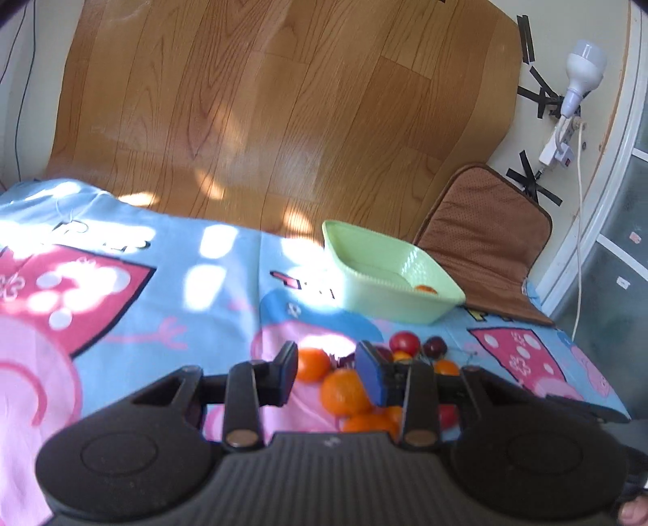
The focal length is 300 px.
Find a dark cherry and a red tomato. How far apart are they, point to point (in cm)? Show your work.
Dark cherry: at (434, 346), depth ≈ 30.1 cm
Red tomato: at (404, 342), depth ≈ 27.9 cm
Gap in the image plane ≈ 4.1 cm
Depth gap = 30.1 − 27.9 = 2.2 cm
Total distance = √(gap in the image plane² + depth gap²) = √(4.1² + 2.2²) = 4.7 cm
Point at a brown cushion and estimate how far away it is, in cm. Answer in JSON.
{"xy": [486, 239], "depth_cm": 57.0}
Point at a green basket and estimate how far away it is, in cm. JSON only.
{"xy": [409, 302], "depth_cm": 32.4}
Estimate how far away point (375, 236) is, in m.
0.458
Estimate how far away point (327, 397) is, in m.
0.194
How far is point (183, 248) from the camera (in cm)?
32.3
